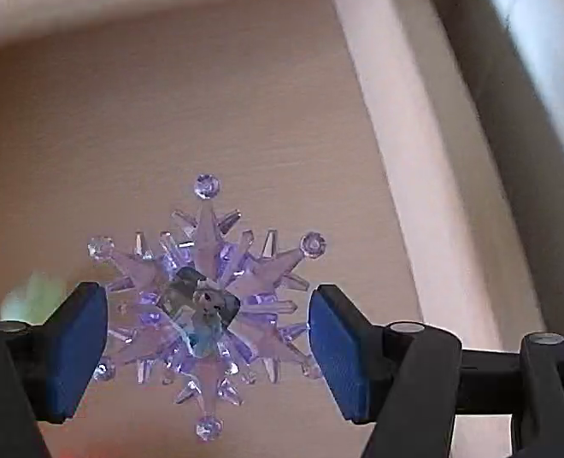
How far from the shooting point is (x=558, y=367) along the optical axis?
85mm

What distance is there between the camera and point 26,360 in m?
0.088

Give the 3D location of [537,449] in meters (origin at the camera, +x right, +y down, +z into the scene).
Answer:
(0.029, 0.025, 0.065)

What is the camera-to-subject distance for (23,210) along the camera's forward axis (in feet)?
1.067

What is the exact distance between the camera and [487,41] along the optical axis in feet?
0.805

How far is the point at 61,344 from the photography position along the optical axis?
0.092 metres

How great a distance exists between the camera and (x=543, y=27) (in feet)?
0.674

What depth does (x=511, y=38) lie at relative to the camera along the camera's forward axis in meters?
0.227

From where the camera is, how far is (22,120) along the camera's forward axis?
0.340 m

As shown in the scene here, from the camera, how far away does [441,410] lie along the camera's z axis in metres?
0.076
